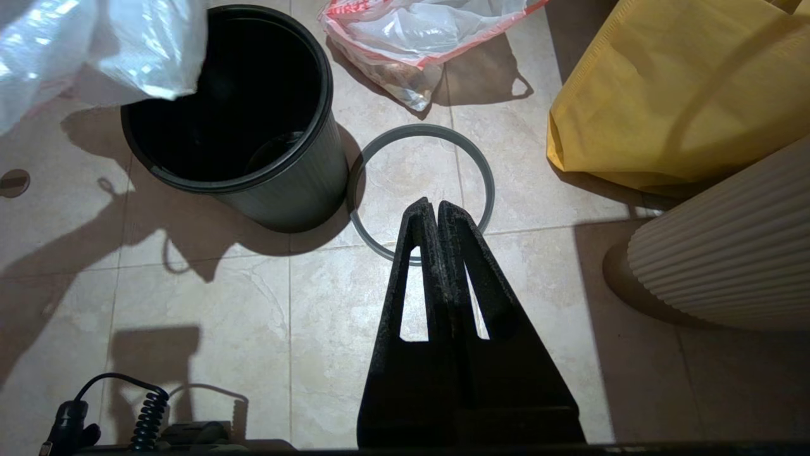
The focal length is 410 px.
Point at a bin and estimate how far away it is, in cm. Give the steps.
Position in the image: (285, 190)
Edge pixels: (197, 193), (324, 52)
Span in pixels = sqrt((324 - 197)^2 + (193 - 52)^2) = 190 px
Actual span: about 22.0 cm
Distance = focal length * actual span / span in pixels = 410 * 22.0 / 190 = 47.5 cm
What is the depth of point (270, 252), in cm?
70.1
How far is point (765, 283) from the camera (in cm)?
39.1
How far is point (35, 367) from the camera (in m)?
0.674
